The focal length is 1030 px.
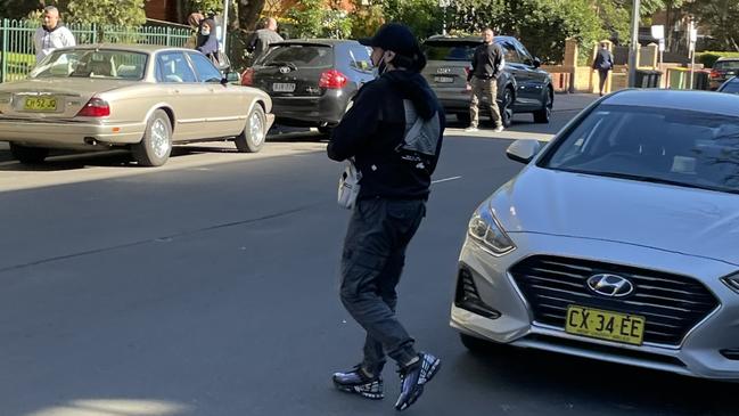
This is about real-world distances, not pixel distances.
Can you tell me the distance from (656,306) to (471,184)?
25.7 feet

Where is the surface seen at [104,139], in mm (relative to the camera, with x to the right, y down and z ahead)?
(-3087, -795, 11984)

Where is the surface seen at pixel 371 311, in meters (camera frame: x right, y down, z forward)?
(0.01, 0.48, 4.73)

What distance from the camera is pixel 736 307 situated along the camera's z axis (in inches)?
185

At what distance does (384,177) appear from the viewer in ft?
15.4

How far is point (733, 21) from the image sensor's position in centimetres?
6650

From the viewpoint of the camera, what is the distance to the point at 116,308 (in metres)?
6.47

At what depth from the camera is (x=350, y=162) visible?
4.79m

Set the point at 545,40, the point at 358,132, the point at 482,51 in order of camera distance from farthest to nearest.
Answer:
1. the point at 545,40
2. the point at 482,51
3. the point at 358,132

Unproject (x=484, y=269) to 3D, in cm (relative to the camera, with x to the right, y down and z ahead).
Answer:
(58, 31, 519)

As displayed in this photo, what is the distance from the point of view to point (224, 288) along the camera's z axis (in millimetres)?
7078

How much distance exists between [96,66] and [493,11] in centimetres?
2602

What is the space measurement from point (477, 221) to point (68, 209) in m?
5.48

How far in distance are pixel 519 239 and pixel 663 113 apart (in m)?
2.09

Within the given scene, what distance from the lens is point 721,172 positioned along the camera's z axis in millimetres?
6031

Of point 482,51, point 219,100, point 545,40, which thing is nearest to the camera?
point 219,100

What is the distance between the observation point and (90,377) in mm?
5172

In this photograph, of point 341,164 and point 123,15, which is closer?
point 341,164

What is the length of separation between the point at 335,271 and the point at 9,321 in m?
2.53

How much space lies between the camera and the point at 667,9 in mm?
69688

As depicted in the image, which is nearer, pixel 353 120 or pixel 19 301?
pixel 353 120

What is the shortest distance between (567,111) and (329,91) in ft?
47.5

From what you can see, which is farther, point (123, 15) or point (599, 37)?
point (599, 37)
